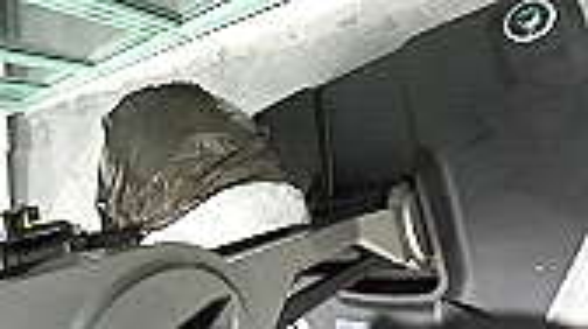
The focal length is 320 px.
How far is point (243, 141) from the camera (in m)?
0.45
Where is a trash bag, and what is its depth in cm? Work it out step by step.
Position in the image: (187, 148)
Opposite edges: (100, 177), (247, 122)
Span in the image = √((247 - 100)² + (177 - 122)²) = 157 px
Actual span ≈ 22.7 cm
Distance = focal length × actual span / span in the image = 320 × 22.7 / 157 = 46.3 cm
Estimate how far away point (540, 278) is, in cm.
38.6
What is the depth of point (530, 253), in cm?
39.1
